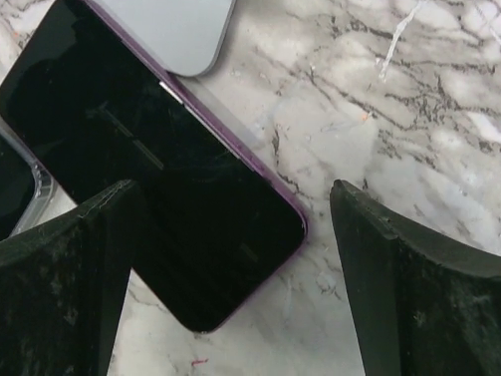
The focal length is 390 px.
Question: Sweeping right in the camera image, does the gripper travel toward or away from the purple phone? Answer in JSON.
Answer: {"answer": "away from"}

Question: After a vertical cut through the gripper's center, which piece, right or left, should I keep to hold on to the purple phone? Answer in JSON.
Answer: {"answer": "left"}

